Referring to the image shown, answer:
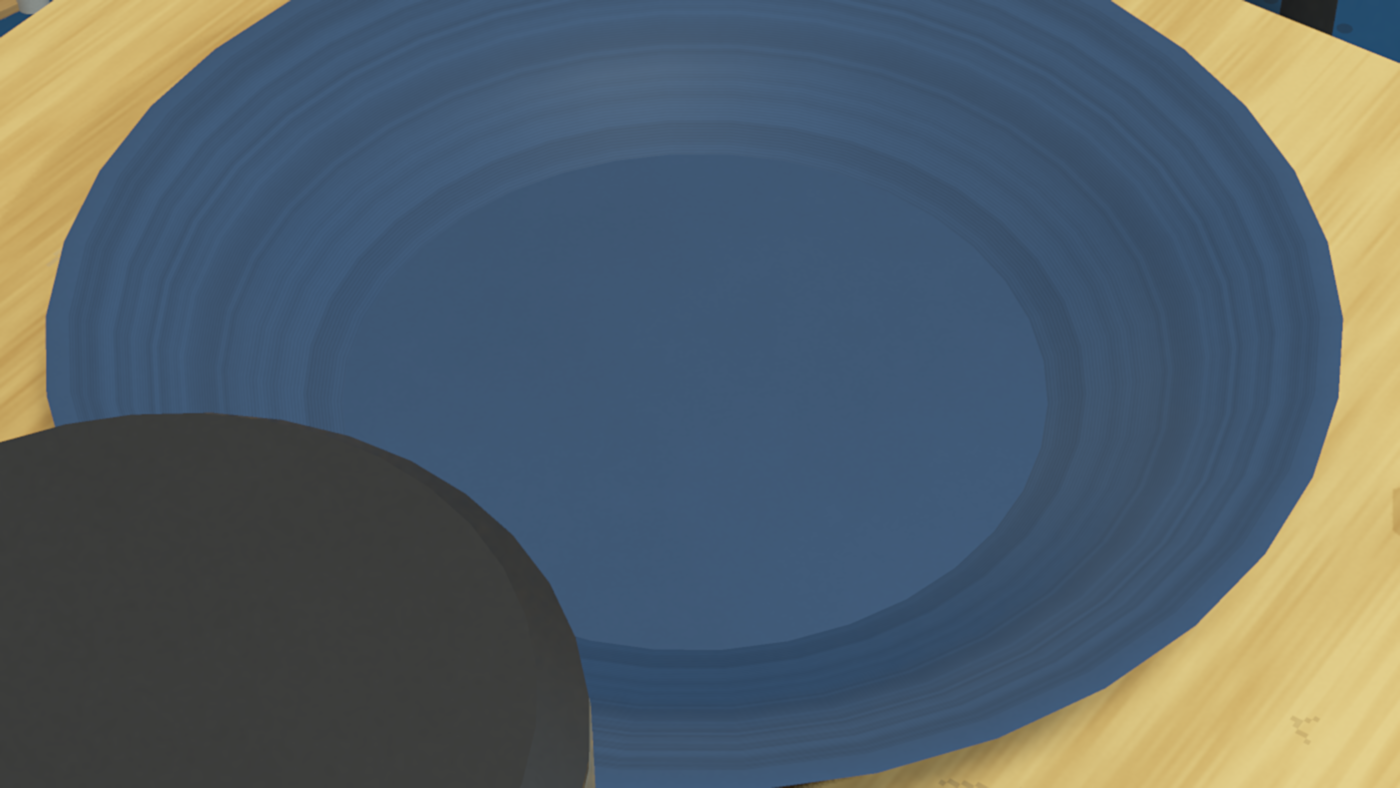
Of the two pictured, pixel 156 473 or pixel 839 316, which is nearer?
pixel 156 473

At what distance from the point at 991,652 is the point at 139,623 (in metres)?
0.146

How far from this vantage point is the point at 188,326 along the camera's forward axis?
0.409 metres

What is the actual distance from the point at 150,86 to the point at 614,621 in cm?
13.6

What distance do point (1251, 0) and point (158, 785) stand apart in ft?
4.829

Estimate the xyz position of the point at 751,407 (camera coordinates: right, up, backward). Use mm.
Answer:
(7, -2, -412)

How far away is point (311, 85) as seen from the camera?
0.440 m

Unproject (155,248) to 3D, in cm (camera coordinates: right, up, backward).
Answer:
(-7.5, 2.0, -41.4)

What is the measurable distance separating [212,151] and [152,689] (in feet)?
0.651

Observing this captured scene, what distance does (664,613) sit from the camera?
386 mm

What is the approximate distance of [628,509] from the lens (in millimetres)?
398

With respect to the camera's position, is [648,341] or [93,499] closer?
[93,499]

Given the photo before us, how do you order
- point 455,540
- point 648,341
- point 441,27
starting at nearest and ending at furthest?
point 455,540
point 648,341
point 441,27

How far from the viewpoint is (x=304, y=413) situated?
40.8cm

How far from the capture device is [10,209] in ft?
1.472

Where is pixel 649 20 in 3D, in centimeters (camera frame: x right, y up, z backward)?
(-0.8, 5.6, -45.6)

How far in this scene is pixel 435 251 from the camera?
435 millimetres

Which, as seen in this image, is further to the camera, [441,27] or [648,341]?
[441,27]

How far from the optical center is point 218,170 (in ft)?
1.402

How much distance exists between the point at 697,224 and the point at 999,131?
0.152ft

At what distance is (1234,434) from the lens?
388 mm

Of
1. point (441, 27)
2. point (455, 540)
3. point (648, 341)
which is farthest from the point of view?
point (441, 27)

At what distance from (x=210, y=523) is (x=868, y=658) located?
138 mm
